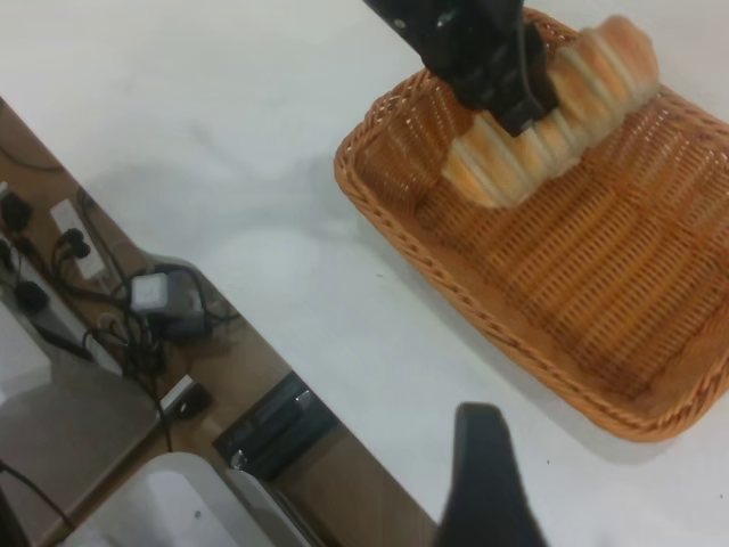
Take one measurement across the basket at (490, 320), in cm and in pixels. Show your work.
Physical size ≈ 20.6 cm
Edge pixels: (480, 331), (675, 93)
Size in the image = √((675 − 480)² + (331 − 93)²) = 308 px
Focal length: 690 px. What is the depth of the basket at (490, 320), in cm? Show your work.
Depth = focal length × physical size ÷ size in the image = 690 × 20.6 ÷ 308 = 46.1 cm
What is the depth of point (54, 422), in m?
1.119
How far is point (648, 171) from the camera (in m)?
0.497
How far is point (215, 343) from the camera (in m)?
1.485
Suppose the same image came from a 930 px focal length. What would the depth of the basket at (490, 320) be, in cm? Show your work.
Depth = focal length × physical size ÷ size in the image = 930 × 20.6 ÷ 308 = 62.2 cm
